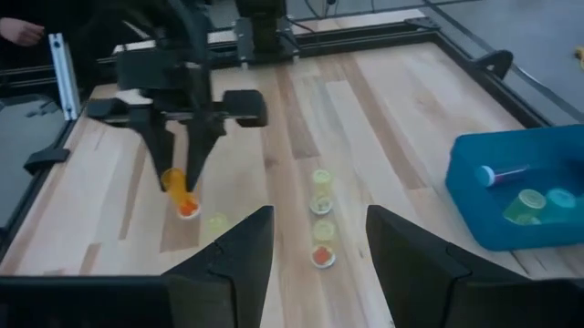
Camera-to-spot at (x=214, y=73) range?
60.0 cm.
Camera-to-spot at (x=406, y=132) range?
45.4 cm.
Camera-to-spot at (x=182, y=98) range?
29.7 cm.
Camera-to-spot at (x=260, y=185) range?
40.1 cm.
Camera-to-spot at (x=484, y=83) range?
51.9 cm.
